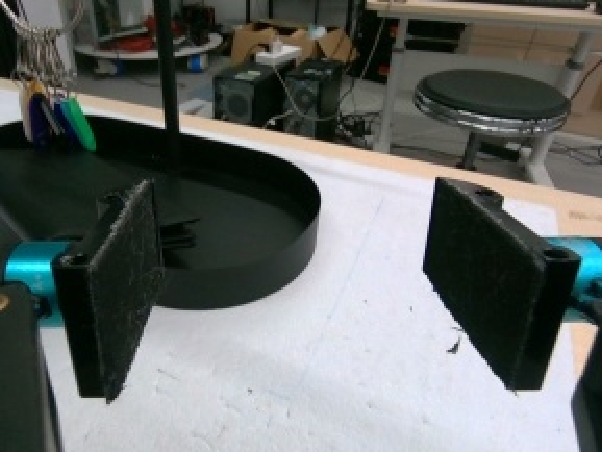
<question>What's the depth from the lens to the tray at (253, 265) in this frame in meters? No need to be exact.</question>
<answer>0.24 m</answer>
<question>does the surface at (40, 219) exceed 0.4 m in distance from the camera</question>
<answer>no</answer>
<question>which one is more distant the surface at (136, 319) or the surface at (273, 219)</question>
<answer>the surface at (273, 219)</answer>
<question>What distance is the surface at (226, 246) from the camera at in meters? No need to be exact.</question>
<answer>0.30 m</answer>
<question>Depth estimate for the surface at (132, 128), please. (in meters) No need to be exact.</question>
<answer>0.39 m</answer>
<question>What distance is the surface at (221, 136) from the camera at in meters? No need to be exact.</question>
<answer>0.48 m</answer>
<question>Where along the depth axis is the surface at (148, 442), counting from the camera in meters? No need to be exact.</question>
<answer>0.18 m</answer>
